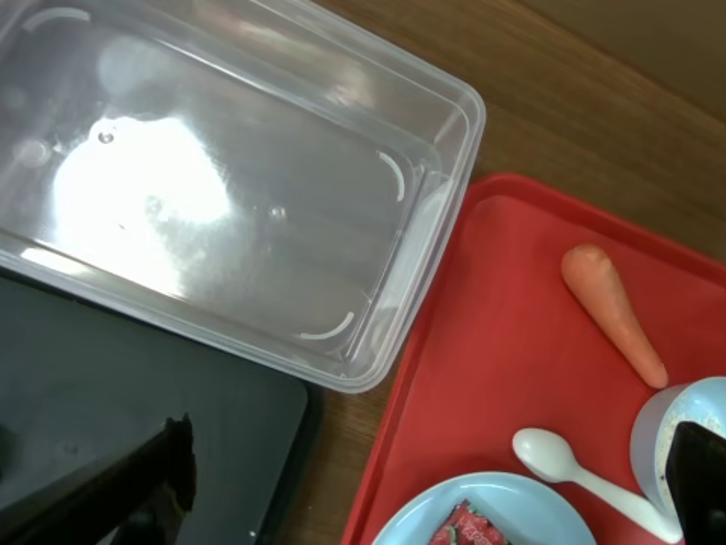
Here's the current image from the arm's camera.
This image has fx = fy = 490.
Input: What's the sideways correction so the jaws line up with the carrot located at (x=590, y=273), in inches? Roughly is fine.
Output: Something like 5 in right.
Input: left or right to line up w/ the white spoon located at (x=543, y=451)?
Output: Right, as far as I can tell.
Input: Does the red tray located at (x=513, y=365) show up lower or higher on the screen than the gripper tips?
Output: The red tray located at (x=513, y=365) is higher in the photo.
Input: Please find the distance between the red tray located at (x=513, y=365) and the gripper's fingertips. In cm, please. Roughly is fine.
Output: Distance is 29 cm.
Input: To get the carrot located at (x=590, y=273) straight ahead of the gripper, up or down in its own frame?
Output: It's down.
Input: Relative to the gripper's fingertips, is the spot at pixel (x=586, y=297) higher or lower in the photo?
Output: The spot at pixel (x=586, y=297) is higher in the photo.
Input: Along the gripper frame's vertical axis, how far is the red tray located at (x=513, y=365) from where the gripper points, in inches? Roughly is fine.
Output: Go 6 in down.
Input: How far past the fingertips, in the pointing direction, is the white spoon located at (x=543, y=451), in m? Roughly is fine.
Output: 0.19 m.
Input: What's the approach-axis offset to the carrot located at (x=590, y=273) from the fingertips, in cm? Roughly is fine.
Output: 26 cm along the approach axis.
